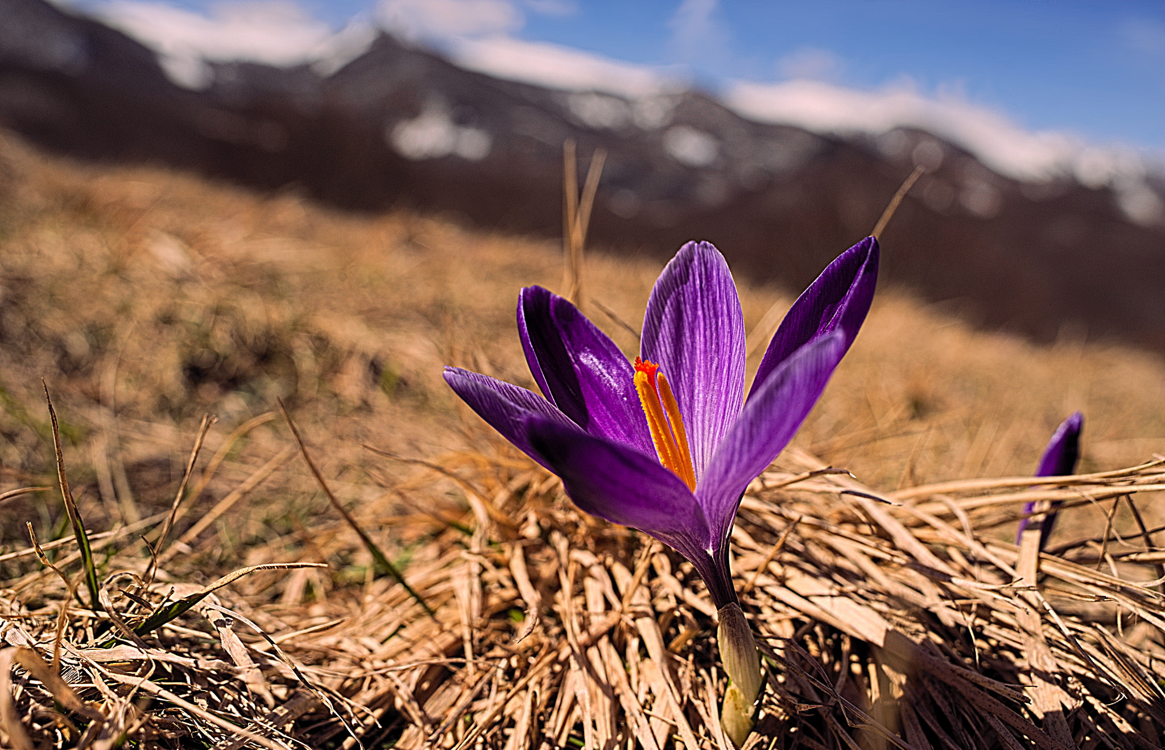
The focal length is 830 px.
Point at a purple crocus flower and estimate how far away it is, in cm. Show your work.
Position in the image: (672, 398)
Endpoints: (525, 451), (868, 308)
Size in pixels = √((868 − 525)² + (451 − 308)²) = 372 px
Real size ≈ 5.3 cm
Depth = focal length × real size ÷ size in pixels = 830 × 5.3 ÷ 372 = 11.8 cm
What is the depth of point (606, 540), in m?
0.194
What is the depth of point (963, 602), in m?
0.161
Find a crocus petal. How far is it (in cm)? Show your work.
Position in the image: (699, 342)
Endpoints: (690, 242), (701, 473)
Size in pixels = √((701 − 690)² + (473 − 242)²) = 231 px
Real size ≈ 3.6 cm
Depth = focal length × real size ÷ size in pixels = 830 × 3.6 ÷ 231 = 12.9 cm
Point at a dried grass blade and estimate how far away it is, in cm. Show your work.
Position in the image: (74, 511)
Endpoints: (41, 381), (97, 609)
Size in pixels = √((97 − 41)² + (609 − 381)²) = 235 px
Real size ≈ 3.8 cm
Depth = focal length × real size ÷ size in pixels = 830 × 3.8 ÷ 235 = 13.4 cm
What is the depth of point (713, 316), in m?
0.128
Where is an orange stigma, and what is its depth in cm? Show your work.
Position in the image: (664, 420)
Endpoints: (636, 357), (692, 489)
Size in pixels = √((692 − 636)² + (489 − 357)²) = 143 px
Real size ≈ 2.1 cm
Depth = focal length × real size ÷ size in pixels = 830 × 2.1 ÷ 143 = 12.2 cm
